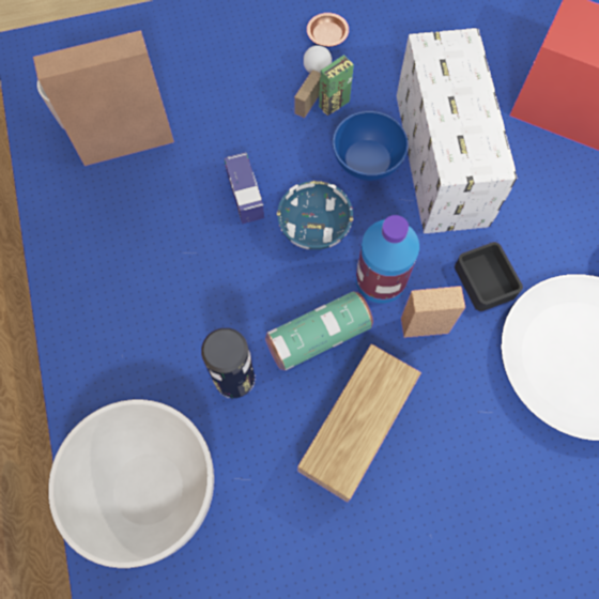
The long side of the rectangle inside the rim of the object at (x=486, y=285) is 7 centimetres.
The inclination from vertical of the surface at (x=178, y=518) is 47°.
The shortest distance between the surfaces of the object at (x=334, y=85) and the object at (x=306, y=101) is 1 centimetre.
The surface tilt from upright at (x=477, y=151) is 90°.
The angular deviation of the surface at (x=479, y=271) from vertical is 90°.
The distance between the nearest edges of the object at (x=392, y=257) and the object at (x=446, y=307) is 3 centimetres.
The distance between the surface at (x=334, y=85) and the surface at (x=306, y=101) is 5 centimetres.
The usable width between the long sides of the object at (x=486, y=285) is 5 centimetres.
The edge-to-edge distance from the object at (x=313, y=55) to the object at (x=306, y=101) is 1 centimetre.
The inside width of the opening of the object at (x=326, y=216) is 10 centimetres.
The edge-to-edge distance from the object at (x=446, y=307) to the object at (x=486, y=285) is 4 centimetres.
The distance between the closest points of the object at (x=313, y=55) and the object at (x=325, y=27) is 2 centimetres.
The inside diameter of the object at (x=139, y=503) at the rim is 17 centimetres.
